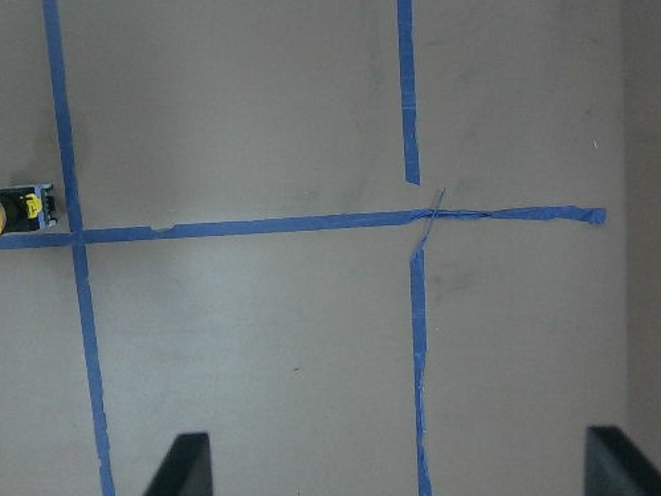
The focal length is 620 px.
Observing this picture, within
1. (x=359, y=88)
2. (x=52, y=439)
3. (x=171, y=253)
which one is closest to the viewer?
(x=359, y=88)

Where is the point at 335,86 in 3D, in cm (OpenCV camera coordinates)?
(0.4, -11.1, 42.1)

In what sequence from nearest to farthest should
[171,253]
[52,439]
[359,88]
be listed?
[359,88], [171,253], [52,439]

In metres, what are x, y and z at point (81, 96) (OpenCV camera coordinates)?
(-0.173, -0.106, 0.429)

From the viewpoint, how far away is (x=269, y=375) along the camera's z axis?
462 mm

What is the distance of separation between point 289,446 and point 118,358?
5.63 inches

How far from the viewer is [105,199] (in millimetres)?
442

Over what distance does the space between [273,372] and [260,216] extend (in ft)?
0.38

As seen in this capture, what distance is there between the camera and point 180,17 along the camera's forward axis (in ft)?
1.36

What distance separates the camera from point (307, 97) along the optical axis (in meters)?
0.42

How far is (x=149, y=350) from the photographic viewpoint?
46.2cm

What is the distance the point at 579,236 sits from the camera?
433 millimetres

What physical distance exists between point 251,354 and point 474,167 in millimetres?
211

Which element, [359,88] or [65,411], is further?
[65,411]

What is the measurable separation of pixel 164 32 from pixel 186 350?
22.7 centimetres

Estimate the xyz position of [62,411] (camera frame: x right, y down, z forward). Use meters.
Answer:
(-0.201, 0.123, 0.473)

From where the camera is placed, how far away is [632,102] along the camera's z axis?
1.360 feet

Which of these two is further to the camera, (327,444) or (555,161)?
(327,444)

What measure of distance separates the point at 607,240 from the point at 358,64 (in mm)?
216

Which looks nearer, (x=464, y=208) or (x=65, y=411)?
(x=464, y=208)

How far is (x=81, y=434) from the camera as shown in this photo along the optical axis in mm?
476

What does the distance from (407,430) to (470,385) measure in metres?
0.06

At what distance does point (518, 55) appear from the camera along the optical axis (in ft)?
1.35
